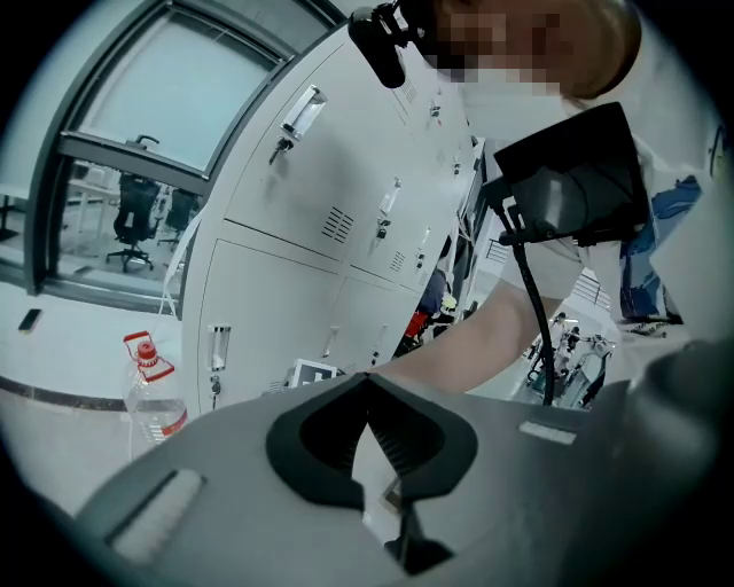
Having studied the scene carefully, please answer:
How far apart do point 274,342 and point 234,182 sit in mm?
306

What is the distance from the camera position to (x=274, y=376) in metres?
0.37

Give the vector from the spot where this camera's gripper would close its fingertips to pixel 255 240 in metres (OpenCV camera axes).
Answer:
(-0.187, -0.138, 0.130)

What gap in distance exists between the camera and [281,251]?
0.921 feet

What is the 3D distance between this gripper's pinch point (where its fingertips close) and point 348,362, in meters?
0.53

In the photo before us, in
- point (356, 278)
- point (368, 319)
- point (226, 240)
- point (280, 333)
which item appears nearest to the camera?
point (226, 240)

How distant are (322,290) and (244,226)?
0.21m

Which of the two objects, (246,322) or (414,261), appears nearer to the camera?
(246,322)

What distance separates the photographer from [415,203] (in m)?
0.51

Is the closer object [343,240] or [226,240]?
[226,240]

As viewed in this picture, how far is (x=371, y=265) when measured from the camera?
18.71 inches

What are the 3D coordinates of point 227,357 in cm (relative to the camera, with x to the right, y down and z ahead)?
(-27.1, 12.3, 26.9)

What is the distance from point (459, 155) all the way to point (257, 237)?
34.54 inches

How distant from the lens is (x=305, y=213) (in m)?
0.28

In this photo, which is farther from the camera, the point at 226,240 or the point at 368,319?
the point at 368,319

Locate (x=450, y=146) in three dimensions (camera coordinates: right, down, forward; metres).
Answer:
(0.324, -0.586, 0.526)

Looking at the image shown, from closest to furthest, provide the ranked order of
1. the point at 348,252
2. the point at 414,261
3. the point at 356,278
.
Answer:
the point at 348,252 → the point at 356,278 → the point at 414,261

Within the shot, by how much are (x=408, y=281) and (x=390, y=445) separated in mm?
648

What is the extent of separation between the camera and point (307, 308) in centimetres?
37.5

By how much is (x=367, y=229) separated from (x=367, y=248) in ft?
0.16

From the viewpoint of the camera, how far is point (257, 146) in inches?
7.05

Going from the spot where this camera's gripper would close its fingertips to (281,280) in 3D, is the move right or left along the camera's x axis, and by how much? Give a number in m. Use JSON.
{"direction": "left", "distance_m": 0.169}

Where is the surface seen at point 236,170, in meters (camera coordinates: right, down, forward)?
(-0.184, -0.173, 0.177)

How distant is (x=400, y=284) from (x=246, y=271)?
0.52 metres

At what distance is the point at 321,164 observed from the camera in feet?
0.86

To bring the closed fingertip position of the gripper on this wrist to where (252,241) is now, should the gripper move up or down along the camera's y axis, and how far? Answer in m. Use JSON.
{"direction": "up", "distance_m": 0.136}

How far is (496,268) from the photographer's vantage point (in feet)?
15.49
